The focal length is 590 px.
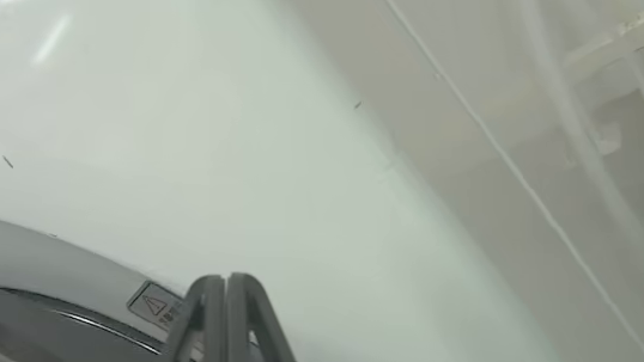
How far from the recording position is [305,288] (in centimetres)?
17.0

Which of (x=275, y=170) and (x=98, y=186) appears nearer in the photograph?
(x=275, y=170)

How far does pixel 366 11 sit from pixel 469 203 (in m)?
0.052

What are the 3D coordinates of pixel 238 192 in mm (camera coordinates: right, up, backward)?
(-23, -3, -157)

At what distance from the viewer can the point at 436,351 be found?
0.167 meters

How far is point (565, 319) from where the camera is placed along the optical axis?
0.163m

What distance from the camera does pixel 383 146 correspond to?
0.137m

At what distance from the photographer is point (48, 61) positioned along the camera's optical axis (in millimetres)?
152

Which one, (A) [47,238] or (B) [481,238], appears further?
(A) [47,238]

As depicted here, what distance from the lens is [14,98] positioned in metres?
0.163

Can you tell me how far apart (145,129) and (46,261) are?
0.081 m

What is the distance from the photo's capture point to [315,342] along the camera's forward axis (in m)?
0.181

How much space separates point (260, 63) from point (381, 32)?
0.032 m

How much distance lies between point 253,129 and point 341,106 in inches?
0.93

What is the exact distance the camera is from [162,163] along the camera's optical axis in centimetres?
15.9

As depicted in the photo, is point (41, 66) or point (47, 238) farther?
point (47, 238)

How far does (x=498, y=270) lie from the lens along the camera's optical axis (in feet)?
0.490

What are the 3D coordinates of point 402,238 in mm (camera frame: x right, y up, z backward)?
(19, -14, -149)

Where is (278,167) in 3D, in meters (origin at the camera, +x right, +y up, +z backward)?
(-0.011, 0.003, -0.149)

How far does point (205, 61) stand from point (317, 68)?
0.028 m

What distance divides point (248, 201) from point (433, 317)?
5.7 cm
